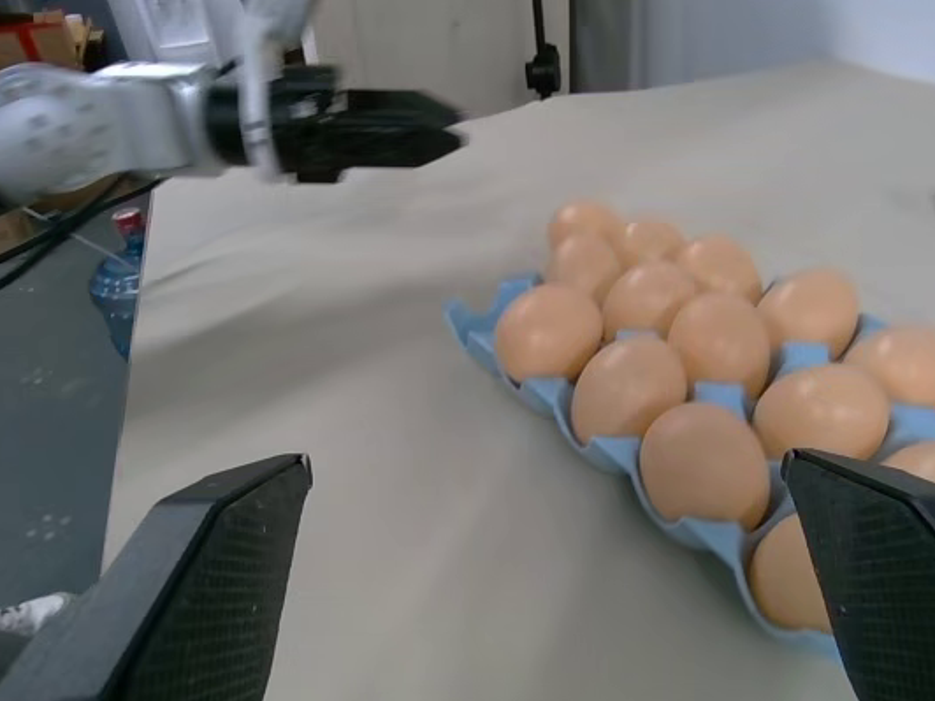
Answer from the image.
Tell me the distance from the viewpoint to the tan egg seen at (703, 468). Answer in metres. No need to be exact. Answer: 0.24 m.
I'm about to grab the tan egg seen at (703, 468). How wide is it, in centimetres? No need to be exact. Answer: 4 cm.
